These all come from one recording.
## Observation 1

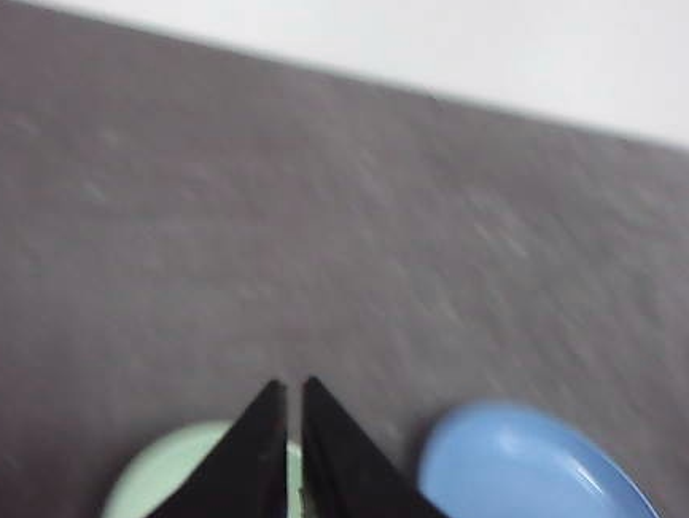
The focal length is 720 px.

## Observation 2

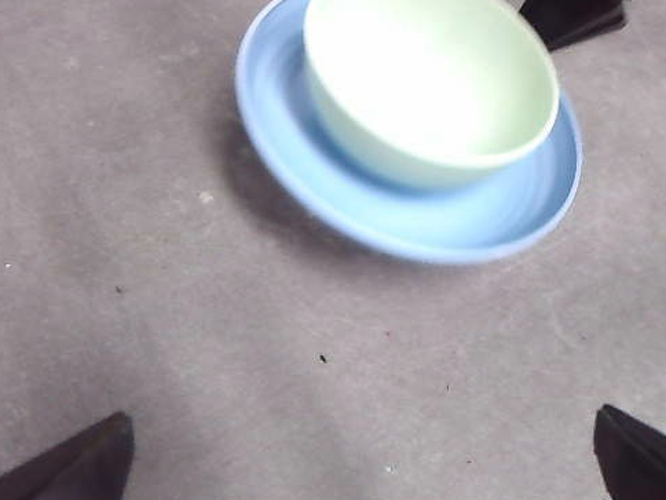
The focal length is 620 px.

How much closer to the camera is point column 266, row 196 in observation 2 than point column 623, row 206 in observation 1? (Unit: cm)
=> 51.8 cm.
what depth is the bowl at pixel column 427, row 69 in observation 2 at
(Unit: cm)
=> Approx. 42.1 cm.
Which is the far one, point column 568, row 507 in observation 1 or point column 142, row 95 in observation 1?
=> Point column 142, row 95 in observation 1.
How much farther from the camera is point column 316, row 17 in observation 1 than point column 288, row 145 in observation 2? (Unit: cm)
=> 41.8 cm.
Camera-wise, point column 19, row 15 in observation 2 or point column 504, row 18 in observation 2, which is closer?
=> Point column 504, row 18 in observation 2.
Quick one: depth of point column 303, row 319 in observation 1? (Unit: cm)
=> Approx. 54.7 cm.
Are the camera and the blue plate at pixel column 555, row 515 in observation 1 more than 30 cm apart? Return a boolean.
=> True
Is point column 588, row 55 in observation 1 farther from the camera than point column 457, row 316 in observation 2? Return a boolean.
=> True
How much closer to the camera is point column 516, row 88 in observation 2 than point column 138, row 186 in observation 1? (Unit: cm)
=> 16.7 cm.
